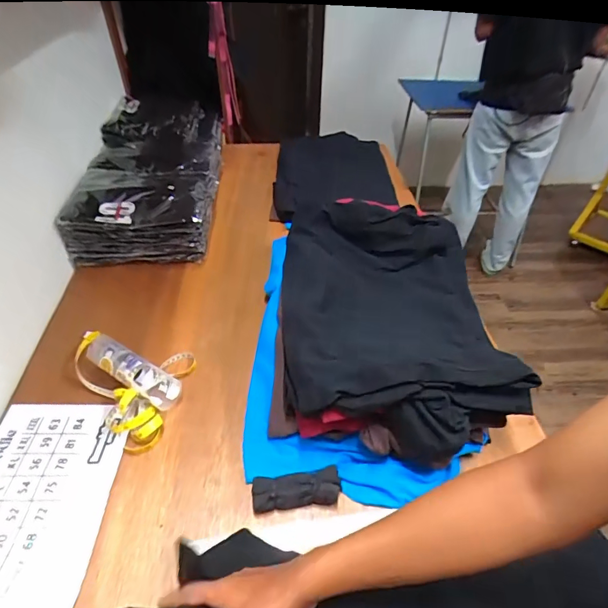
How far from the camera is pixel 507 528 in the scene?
13.84 inches

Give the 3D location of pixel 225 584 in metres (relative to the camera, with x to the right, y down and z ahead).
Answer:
(-0.083, 0.297, 0.434)

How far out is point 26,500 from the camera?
0.59 meters

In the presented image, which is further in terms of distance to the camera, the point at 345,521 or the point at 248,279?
the point at 248,279

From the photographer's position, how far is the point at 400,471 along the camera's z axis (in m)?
0.61

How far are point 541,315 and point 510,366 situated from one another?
1.81m

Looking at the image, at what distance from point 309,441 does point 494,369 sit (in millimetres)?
292

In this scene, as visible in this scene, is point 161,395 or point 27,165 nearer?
point 161,395

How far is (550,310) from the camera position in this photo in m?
2.15

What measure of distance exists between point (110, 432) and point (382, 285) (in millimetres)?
554

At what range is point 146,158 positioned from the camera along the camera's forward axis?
3.798 feet

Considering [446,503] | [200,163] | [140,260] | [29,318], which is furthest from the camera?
[29,318]

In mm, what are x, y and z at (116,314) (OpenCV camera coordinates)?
(-415, 23, 906)

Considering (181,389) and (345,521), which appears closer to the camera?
(345,521)

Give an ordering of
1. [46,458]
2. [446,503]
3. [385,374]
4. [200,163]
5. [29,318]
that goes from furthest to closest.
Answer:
[29,318], [200,163], [46,458], [385,374], [446,503]

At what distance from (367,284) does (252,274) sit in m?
0.31

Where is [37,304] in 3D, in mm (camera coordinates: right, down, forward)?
(-870, 3, 1340)

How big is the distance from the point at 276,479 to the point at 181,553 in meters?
0.15

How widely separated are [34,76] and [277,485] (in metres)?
1.11

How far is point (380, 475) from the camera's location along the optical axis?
61.2 cm

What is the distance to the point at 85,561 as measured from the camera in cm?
54.1

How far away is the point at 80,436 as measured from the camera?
2.162 ft

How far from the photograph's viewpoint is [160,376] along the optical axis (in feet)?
2.34
